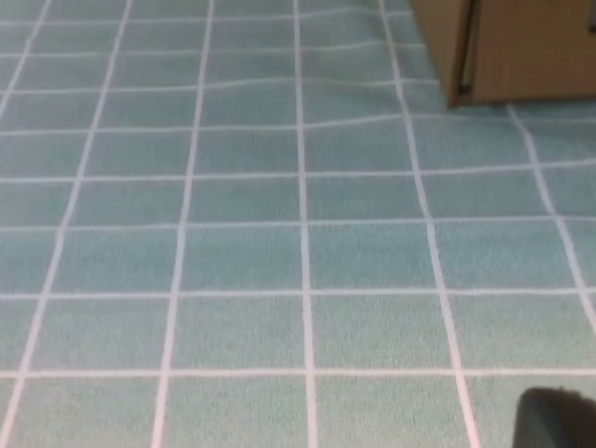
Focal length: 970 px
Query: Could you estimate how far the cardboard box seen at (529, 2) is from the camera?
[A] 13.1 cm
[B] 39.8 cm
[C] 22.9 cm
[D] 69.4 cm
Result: [B]
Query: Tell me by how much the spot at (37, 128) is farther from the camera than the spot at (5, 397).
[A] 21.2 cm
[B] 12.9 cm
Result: [B]
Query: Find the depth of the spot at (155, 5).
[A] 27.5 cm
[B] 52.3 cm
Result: [B]
